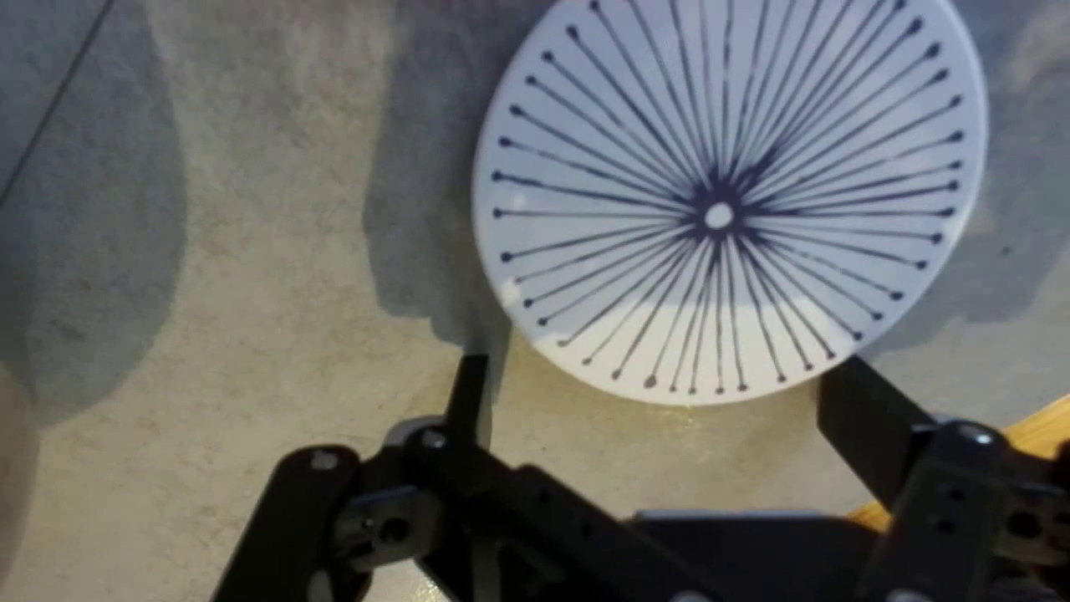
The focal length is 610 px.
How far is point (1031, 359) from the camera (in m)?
0.154
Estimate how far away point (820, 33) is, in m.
0.113
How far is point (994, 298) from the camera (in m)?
0.145
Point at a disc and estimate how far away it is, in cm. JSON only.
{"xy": [726, 178], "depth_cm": 12.6}
